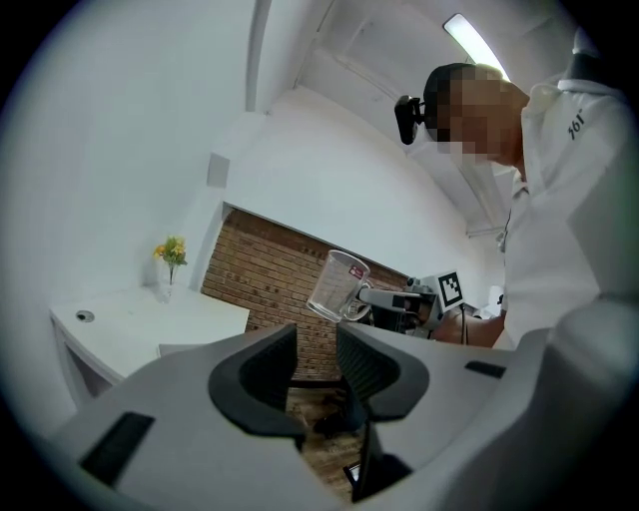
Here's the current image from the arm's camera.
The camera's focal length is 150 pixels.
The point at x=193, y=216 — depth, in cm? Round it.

84 cm

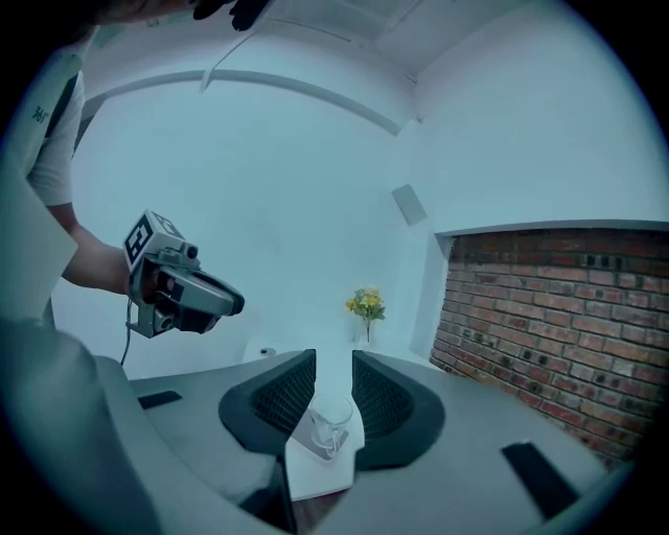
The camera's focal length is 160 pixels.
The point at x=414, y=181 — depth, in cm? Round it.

72 cm

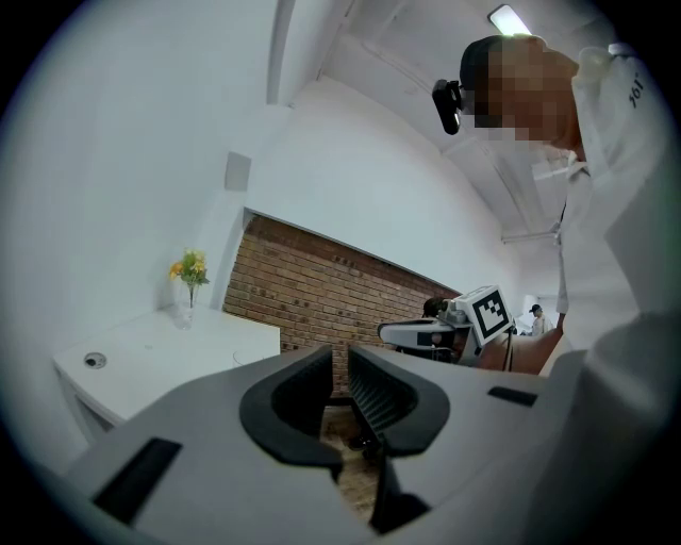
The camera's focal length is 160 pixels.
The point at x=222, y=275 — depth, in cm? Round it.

91 cm

